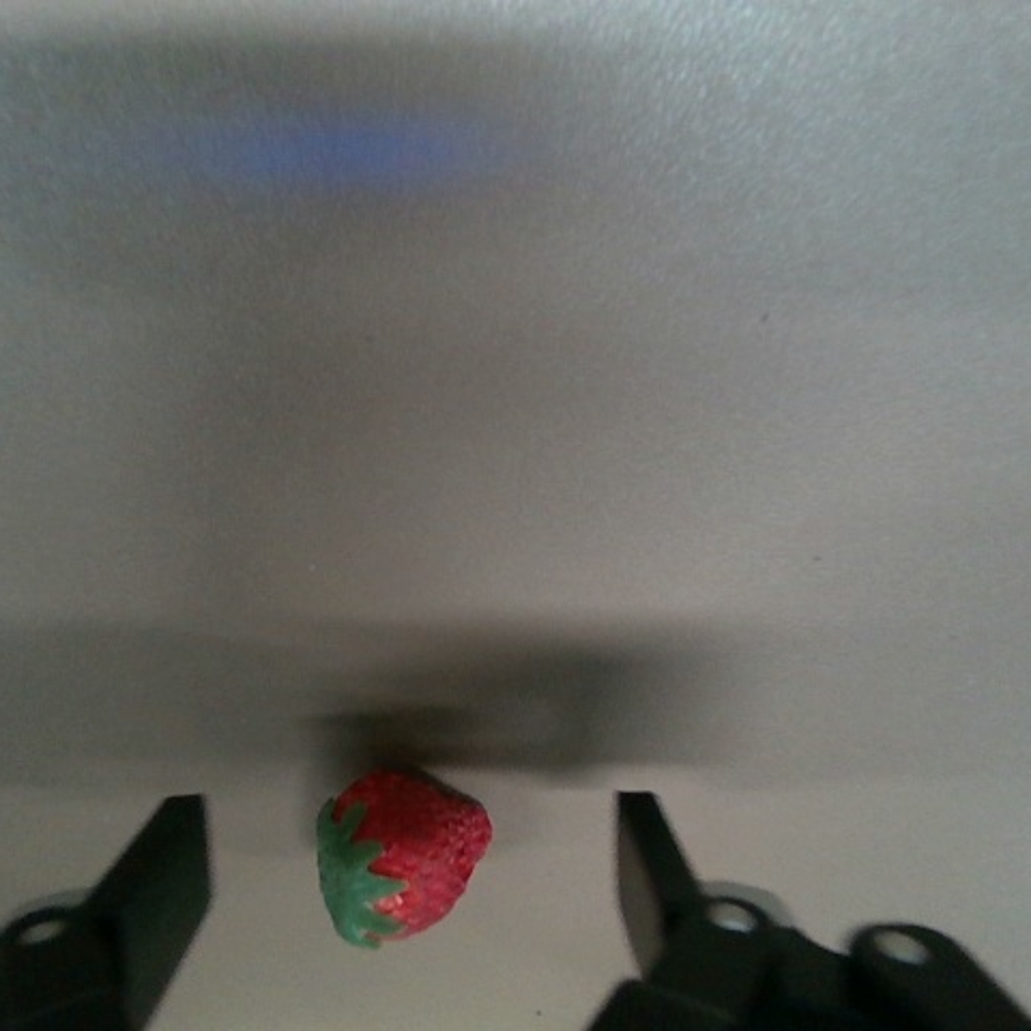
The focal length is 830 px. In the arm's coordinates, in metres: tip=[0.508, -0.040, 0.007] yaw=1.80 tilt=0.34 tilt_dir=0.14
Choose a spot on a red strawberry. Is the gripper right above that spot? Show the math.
Red strawberry: pixel (402, 838)
Going straight down, the gripper lands at: (412, 821)
Offset right in the picture: about -0.001 m
Offset up in the picture: about 0.001 m
Picture right, in the arm's axes = (cos(yaw), sin(yaw)) = (cos(1.80), sin(1.80)) = (-0.227, 0.974)
Picture up, in the arm's axes = (-sin(yaw), cos(yaw)) = (-0.974, -0.227)
Move = offset right * picture right + offset up * picture up = -0.001 * (-0.227, 0.974) + 0.001 * (-0.974, -0.227) = (-0.001, -0.001) m
Goal = tip + move = (0.508, -0.040) + (-0.001, -0.001) = (0.507, -0.041) m
Length of the move = sqrt((-0.001)^2 + (-0.001)^2) = 0.001 m
Lined up (within 0.02 m)? 0.001 < 0.02, so yes
